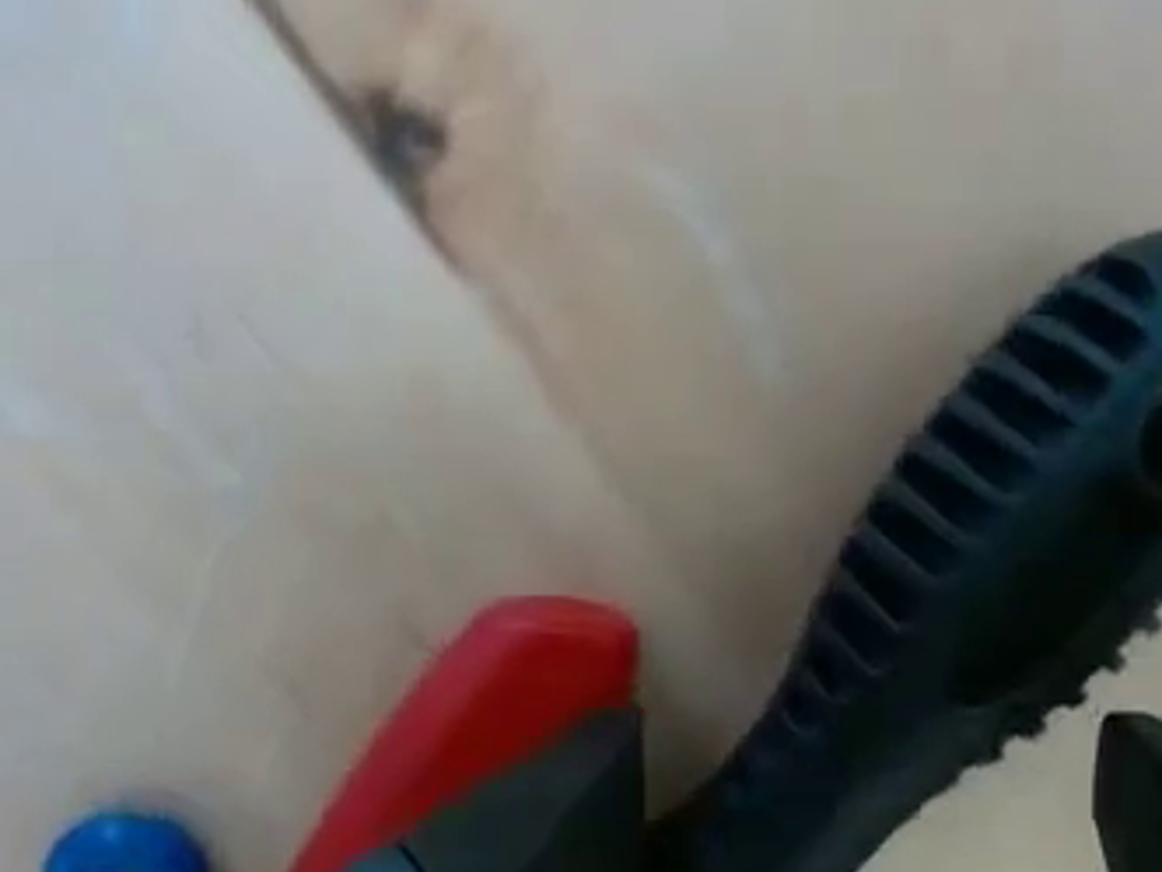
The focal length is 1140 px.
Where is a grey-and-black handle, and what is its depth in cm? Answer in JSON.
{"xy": [1069, 481], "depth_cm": 8.9}
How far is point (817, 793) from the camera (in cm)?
9.8
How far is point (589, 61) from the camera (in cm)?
9.9
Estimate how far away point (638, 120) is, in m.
0.101
